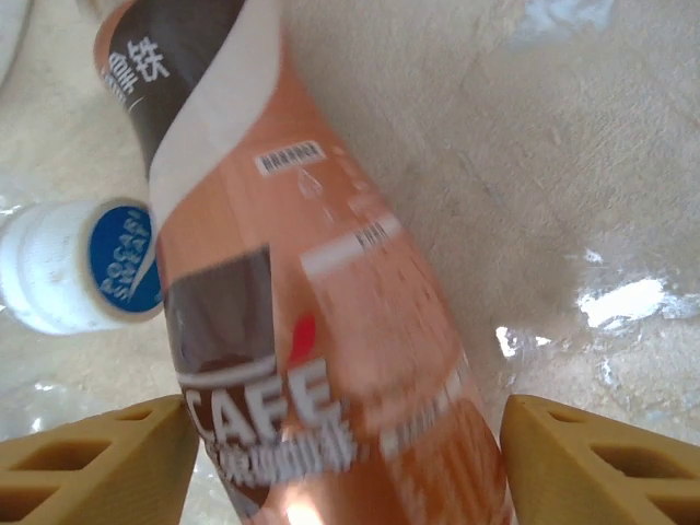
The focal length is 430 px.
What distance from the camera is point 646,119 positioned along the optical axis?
0.088m

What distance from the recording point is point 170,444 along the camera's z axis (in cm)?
8.2

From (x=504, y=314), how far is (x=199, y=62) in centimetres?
9.0

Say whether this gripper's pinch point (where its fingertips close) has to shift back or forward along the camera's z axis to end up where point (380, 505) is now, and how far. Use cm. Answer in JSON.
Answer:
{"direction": "back", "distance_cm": 2.6}

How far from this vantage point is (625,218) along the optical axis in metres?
0.095

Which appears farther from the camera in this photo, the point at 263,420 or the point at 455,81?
the point at 455,81

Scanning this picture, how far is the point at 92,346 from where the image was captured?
0.157 metres

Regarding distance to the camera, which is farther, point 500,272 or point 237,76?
point 500,272

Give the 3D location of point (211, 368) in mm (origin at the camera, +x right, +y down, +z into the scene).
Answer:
(-22, 17, 69)

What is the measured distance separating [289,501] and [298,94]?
0.073 metres

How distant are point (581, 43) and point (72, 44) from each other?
127 mm

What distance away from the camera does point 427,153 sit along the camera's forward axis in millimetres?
102

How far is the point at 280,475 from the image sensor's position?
0.068 metres

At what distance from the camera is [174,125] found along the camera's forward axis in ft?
0.248

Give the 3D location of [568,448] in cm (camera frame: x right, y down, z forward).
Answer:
(3.5, 3.0, 6.8)

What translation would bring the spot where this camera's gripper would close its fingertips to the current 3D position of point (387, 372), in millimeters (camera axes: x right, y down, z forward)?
(6, -16, -24)

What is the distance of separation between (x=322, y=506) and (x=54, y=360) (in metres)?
0.147

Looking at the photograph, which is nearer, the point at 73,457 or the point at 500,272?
the point at 73,457

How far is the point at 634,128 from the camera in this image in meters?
0.089

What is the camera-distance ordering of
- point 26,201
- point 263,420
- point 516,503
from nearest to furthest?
1. point 263,420
2. point 516,503
3. point 26,201

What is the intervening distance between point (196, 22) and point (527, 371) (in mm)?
111

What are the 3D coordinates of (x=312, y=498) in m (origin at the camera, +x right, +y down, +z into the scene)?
(-0.006, 0.037, 0.067)

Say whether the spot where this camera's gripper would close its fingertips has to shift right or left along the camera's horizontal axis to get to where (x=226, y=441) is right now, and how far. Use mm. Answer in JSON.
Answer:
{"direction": "left", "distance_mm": 20}

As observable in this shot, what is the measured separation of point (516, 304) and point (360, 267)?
5.6cm

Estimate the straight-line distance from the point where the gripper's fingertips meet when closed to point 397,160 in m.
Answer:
0.060

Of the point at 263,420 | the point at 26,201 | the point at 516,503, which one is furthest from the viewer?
the point at 26,201

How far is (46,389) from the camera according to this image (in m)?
0.173
